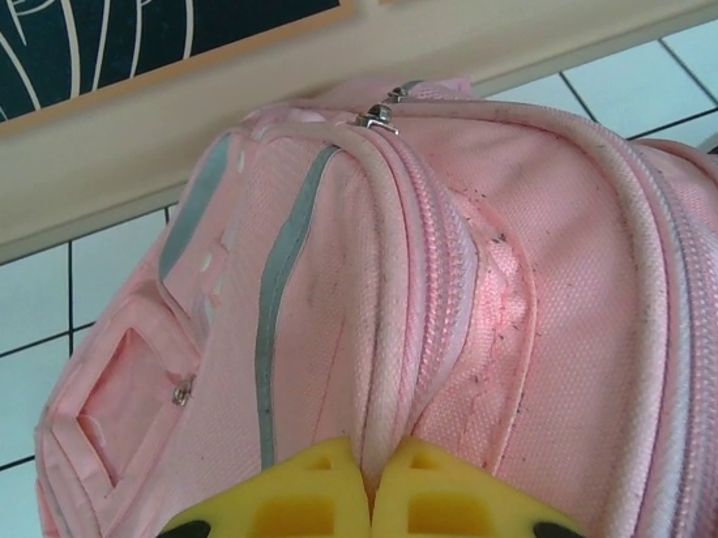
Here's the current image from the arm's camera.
depth check: the surface at x=512, y=372 vs the surface at x=484, y=75, which is farther

The surface at x=484, y=75

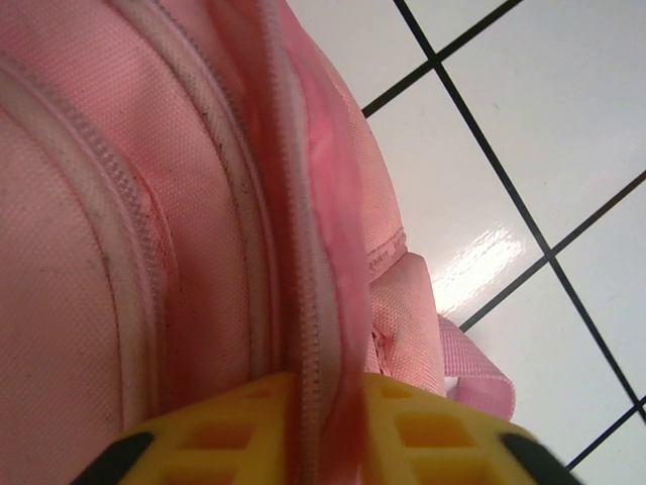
depth check: the surface at x=31, y=71 vs the surface at x=510, y=290, which is farther

The surface at x=510, y=290

